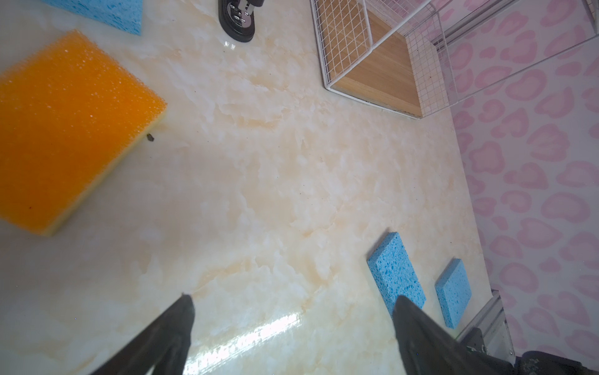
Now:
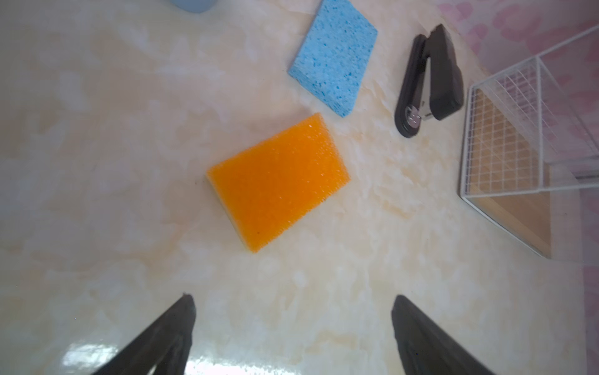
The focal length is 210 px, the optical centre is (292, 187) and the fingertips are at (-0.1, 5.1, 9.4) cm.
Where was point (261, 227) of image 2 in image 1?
[32, 198]
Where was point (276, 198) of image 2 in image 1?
[43, 156]
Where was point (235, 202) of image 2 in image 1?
out of view
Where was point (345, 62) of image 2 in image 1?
out of view
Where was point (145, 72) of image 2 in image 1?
out of view
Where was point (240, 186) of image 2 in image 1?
out of view
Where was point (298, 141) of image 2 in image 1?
[52, 75]
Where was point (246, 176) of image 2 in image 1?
out of view
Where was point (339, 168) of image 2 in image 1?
[142, 95]
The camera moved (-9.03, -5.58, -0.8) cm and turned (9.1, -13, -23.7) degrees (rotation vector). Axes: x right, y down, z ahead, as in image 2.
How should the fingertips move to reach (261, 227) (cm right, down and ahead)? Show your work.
In image 1: (32, 198)
Lens distortion: small
Corrected for the turn = (32, 198) rotated by (-9.1, 13, 23.7) degrees = (136, 150)
Shift in x = 136 - 261 = -125 px
Pixels from centre = 136 - 292 = -156 px
Depth = (focal length * move right - pixels from centre * move ahead) / shift = (210 * (-9.03) - (-156) * (-0.8)) / (-125) = (-1896.3 - 124.8) / (-125) = -2021.1 / (-125) = 16.2 cm
Right of the camera ≈ -2.3 cm
Down from the camera ≈ 2.9 cm
From the fingertips = (right, down, depth) - fingertips = (-2.3, 2.9, 16.2) - (-0.1, 5.1, 9.4) = (-2.2, -2.2, 6.8) cm
Between the fingers? no
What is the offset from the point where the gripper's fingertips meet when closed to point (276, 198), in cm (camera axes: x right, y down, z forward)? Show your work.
In image 1: (43, 156)
Lens distortion: small
Corrected for the turn = (43, 156) rotated by (-9.1, 13, 23.7) degrees = (159, 124)
Shift in x = 159 - 276 = -117 px
Pixels from centre = 159 - 292 = -133 px
Depth = (focal length * move right - pixels from centre * move ahead) / shift = (210 * (-9.03) - (-133) * (-0.8)) / (-117) = (-1896.3 - 106.4) / (-117) = -2002.7 / (-117) = 17.1 cm
Right of the camera = (x - centre x) * depth / focal length = (276 - 292) * 17.1 / 210 = -1.3 cm
Down from the camera = (y - centre y) * depth / focal length = (198 - 187) * 17.1 / 210 = 0.9 cm
From the fingertips = (right, down, depth) - fingertips = (-1.3, 0.9, 17.1) - (-0.1, 5.1, 9.4) = (-1.2, -4.2, 7.7) cm
Between the fingers? no
